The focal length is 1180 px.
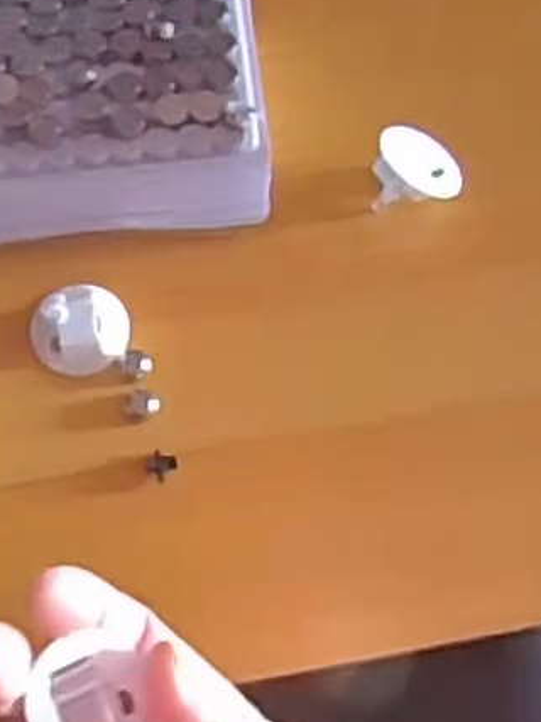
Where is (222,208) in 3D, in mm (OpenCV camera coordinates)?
(-17, -52, 402)

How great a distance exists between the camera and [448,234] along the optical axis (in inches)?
17.00

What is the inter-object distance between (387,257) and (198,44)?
0.335 feet

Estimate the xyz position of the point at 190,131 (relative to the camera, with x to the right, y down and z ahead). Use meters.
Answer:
(-0.027, -0.078, 0.395)

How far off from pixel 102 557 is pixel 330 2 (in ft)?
0.790

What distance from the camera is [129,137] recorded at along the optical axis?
0.393m

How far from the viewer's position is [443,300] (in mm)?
426

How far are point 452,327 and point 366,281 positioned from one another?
3.4 centimetres

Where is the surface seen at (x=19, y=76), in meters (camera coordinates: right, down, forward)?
(-0.087, -0.099, 0.400)

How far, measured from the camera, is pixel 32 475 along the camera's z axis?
39.1cm

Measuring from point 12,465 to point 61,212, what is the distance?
87 millimetres

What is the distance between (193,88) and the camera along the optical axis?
0.400 metres

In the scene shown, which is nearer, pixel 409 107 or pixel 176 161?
pixel 176 161

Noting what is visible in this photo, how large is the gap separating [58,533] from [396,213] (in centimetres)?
16.5

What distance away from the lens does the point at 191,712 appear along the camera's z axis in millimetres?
305

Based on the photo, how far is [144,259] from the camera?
418 millimetres

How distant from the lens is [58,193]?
394mm

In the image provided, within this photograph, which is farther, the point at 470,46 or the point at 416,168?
the point at 470,46

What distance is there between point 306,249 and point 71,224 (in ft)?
0.277

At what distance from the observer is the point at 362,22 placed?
471mm
